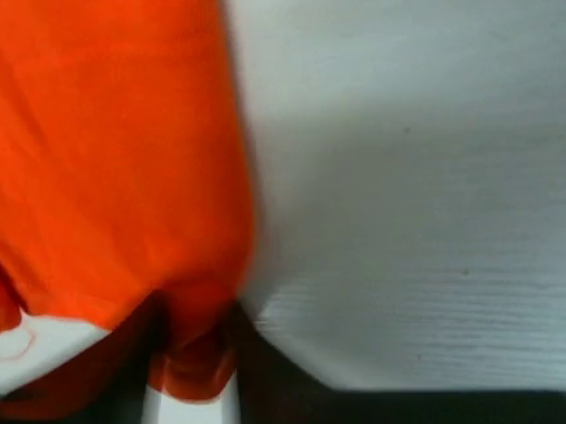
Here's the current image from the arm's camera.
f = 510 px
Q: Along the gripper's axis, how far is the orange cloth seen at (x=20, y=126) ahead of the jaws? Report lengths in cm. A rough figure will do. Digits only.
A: 2
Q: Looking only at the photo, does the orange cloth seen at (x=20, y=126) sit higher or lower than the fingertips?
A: higher
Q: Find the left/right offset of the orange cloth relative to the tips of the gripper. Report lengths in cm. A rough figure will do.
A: left 4
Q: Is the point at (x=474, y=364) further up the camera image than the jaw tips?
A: no
